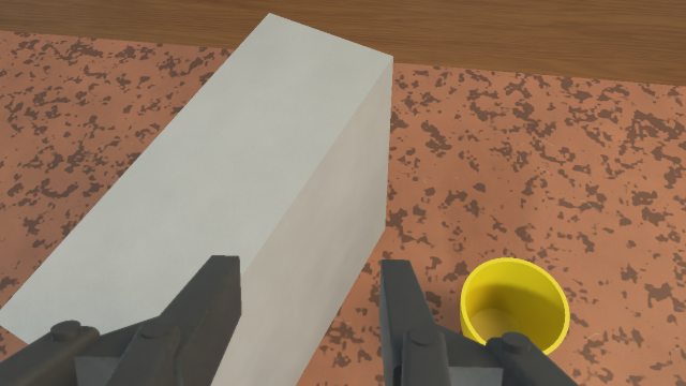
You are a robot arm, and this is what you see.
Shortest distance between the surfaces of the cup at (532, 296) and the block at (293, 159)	72 mm
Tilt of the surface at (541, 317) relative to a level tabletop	79°
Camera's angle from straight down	32°
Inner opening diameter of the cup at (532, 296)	57 mm
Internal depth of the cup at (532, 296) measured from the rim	56 mm
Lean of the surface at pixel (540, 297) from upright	9°
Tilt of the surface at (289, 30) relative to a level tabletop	0°
